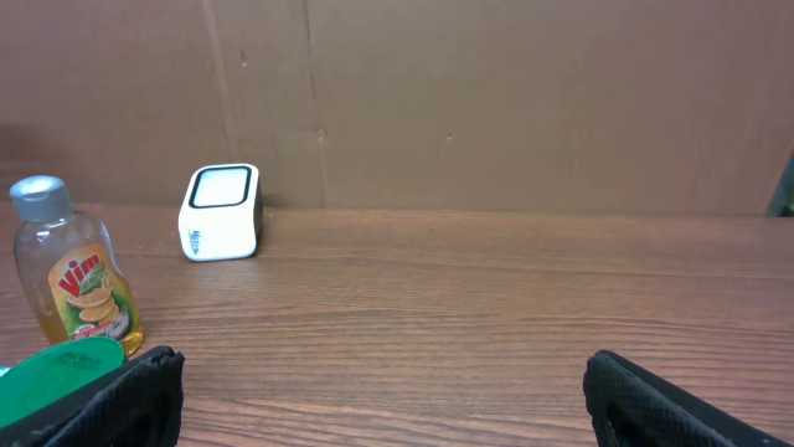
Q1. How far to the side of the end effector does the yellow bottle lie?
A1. left: 9.6 inches

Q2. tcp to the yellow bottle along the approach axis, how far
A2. 7.3 inches

